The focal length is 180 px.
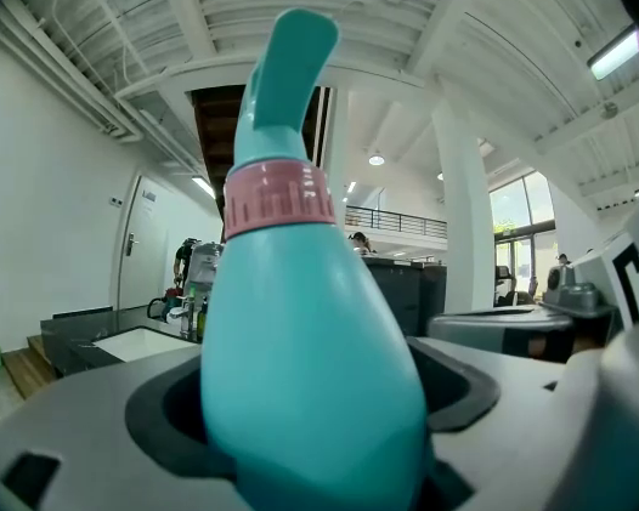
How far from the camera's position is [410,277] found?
1197 millimetres

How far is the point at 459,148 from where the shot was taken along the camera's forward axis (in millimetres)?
948

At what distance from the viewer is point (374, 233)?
6.63m

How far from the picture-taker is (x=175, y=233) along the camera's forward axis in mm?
3016

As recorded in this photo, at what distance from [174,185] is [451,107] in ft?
13.51

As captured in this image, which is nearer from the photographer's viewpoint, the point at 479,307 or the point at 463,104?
the point at 479,307

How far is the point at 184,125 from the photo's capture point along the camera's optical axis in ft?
5.05

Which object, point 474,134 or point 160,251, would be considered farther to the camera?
point 160,251

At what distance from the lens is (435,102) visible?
1.09 metres

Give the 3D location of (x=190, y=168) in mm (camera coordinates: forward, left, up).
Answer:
(2424, 2083, 1391)

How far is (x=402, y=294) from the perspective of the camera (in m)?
1.18

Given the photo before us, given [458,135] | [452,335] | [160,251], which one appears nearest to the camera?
[452,335]

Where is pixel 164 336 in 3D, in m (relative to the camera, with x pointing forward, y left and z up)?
(0.623, 0.671, -0.354)

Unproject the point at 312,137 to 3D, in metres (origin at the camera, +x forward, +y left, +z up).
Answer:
(1.632, 0.072, 1.175)

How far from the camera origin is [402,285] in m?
1.18

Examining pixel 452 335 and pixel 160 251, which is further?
pixel 160 251

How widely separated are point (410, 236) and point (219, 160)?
22.310 ft

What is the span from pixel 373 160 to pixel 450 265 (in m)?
6.00

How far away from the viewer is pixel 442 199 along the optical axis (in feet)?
22.35

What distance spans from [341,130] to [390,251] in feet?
20.69

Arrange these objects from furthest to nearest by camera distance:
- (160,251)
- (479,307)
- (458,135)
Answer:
1. (160,251)
2. (458,135)
3. (479,307)

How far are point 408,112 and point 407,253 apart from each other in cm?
494.5

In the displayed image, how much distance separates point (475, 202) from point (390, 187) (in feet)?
21.02
